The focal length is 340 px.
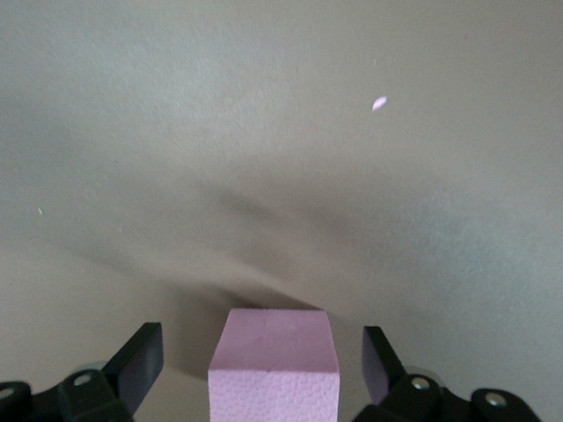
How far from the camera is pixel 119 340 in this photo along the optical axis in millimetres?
218

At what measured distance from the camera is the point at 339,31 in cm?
18.4

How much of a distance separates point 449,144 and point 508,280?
0.094 m

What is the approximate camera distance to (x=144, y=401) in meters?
0.226

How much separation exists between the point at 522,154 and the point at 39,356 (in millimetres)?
325

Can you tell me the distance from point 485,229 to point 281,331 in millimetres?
135

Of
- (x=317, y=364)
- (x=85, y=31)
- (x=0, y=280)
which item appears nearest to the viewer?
(x=317, y=364)

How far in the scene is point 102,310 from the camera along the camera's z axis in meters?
0.214

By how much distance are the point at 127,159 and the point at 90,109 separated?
34 millimetres

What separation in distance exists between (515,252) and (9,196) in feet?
1.008

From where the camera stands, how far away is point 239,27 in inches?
7.23

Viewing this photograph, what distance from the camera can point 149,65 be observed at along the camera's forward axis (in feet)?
0.615

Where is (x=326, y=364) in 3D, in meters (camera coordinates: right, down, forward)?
(0.020, 0.071, 0.162)

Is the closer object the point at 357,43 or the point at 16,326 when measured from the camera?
the point at 357,43

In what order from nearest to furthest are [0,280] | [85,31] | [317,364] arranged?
1. [317,364]
2. [85,31]
3. [0,280]

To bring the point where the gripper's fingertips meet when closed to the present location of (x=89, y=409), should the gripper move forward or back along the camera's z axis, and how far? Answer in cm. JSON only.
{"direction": "back", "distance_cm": 7.7}

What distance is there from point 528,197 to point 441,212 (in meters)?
0.052

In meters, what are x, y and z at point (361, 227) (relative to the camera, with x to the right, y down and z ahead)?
(0.046, 0.007, 0.204)

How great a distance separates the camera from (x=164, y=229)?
20.4cm

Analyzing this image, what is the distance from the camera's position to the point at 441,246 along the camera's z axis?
0.206 m

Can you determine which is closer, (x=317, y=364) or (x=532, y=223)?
(x=317, y=364)

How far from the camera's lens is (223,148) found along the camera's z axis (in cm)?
19.6

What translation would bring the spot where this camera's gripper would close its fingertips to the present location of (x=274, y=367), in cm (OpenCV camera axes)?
(0.6, 0.9, -0.6)

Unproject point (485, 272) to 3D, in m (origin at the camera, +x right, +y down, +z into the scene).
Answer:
(0.124, 0.036, 0.209)

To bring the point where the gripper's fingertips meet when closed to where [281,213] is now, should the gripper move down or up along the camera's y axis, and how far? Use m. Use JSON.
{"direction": "up", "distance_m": 0.063}

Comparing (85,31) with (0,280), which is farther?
(0,280)

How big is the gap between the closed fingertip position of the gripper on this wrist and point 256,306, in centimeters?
5.0
